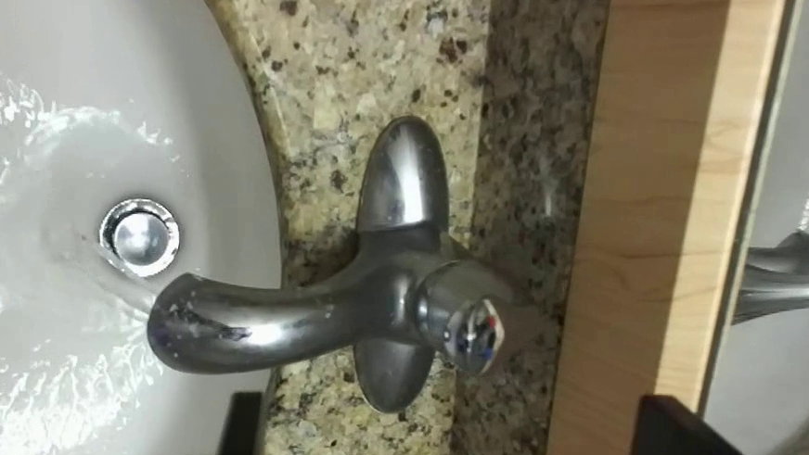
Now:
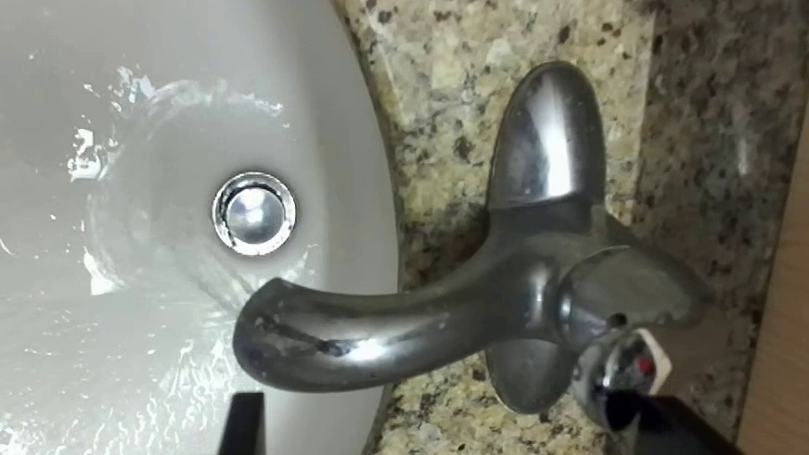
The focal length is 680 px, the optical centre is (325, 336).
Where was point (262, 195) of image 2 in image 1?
[147, 220]
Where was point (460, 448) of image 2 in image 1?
[333, 444]
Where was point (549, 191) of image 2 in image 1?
[406, 218]
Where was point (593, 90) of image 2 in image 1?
[438, 141]
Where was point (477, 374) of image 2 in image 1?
[347, 377]
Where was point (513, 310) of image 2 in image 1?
[382, 310]
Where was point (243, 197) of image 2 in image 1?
[129, 222]
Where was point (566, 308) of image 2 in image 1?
[423, 309]
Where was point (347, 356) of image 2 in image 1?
[250, 338]
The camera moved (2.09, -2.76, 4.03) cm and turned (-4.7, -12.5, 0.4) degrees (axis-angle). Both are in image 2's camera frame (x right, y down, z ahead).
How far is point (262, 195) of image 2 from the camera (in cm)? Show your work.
Match in image 1: (147, 220)
Lens distortion: small
Corrected for the turn = (147, 220) rotated by (4.7, 12.5, -0.4) degrees = (297, 167)
Disparity in x = 297 - 262 = 35 px
Pixels from centre = 297 - 325 = -28 px
Depth = (focal length × move right - pixels from centre × move ahead) / disparity = (680 × 2.09 - (-28) × 4.03) / 35 = (1421.2 - (-112.84)) / 35 = 1534.04 / 35 = 43.8 cm
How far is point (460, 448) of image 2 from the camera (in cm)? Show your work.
Match in image 1: (333, 444)
Lens distortion: small
Corrected for the turn = (333, 444) rotated by (4.7, 12.5, -0.4) degrees = (484, 389)
Disparity in y = 389 - 448 = -59 px
Pixels from centre = 389 - 336 = 53 px
Depth = (focal length × move down - pixels from centre × move ahead) / disparity = (680 × (-2.76) - 53 × 4.03) / (-59) = (-1876.8 - 213.59) / (-59) = -2090.39 / (-59) = 35.4 cm
